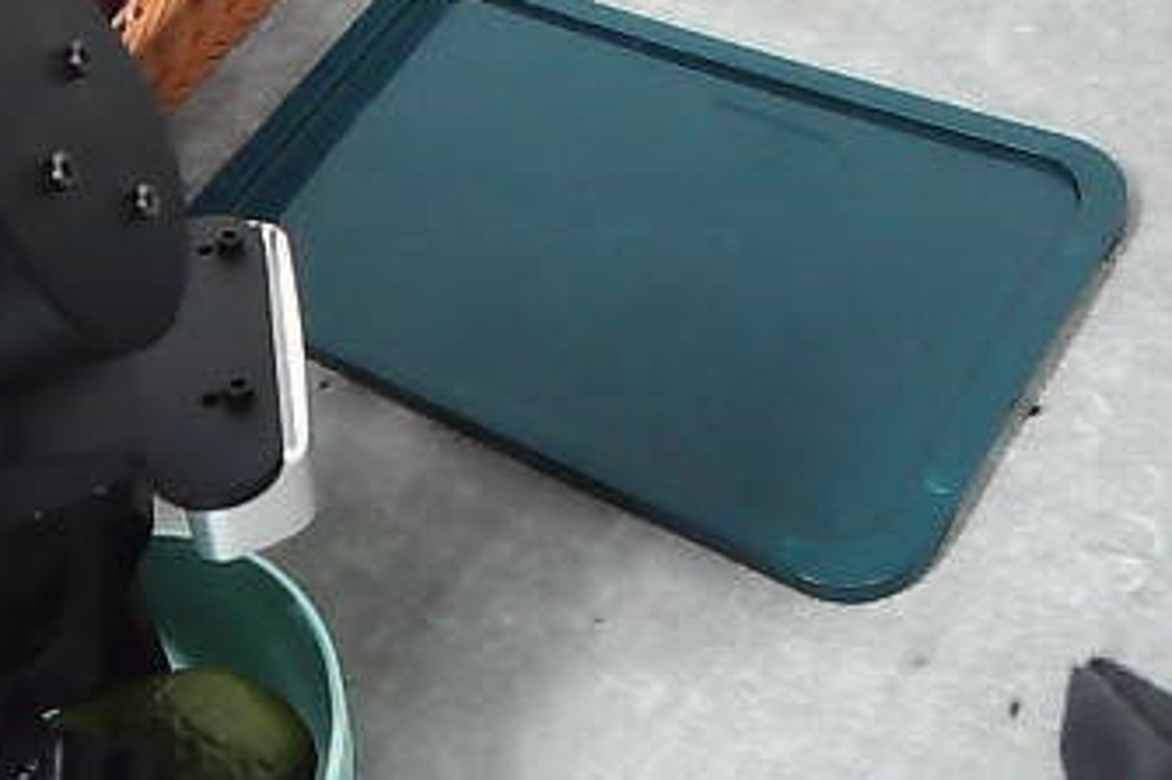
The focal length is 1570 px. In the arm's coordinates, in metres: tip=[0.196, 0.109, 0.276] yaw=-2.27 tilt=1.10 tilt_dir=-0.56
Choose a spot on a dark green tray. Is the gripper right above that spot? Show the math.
Dark green tray: pixel (746, 288)
Where the gripper would land: below the image
Error right in the image ~ 0.016 m
Error up in the image ~ 0.253 m
Image right, in the arm's axes = (cos(yaw), sin(yaw)) = (cos(-2.27), sin(-2.27)) = (-0.644, -0.765)
Image up, in the arm's axes = (-sin(yaw), cos(yaw)) = (0.765, -0.644)
Move = error right * image right + error up * image up = 0.016 * (-0.644, -0.765) + 0.253 * (0.765, -0.644) = (0.183, -0.175) m
Goal = tip + move = (0.196, 0.109) + (0.183, -0.175) = (0.379, -0.066) m
Distance to move = sqrt(0.183**2 + (-0.175)**2) = 0.253 m
Lined up (within 0.02 m)? 0.253 >= 0.02, so no
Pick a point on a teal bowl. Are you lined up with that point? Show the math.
Teal bowl: pixel (232, 617)
Where the gripper would land: below the image
Error right in the image ~ -0.116 m
Error up in the image ~ 0.141 m
Image right, in the arm's axes = (cos(yaw), sin(yaw)) = (cos(-2.27), sin(-2.27)) = (-0.644, -0.765)
Image up, in the arm's axes = (-sin(yaw), cos(yaw)) = (0.765, -0.644)
Move = error right * image right + error up * image up = -0.116 * (-0.644, -0.765) + 0.141 * (0.765, -0.644) = (0.183, -0.002) m
Goal = tip + move = (0.196, 0.109) + (0.183, -0.002) = (0.379, 0.107) m
Distance to move = sqrt(0.183**2 + (-0.002)**2) = 0.183 m
Lined up (within 0.02 m)? 0.183 >= 0.02, so no
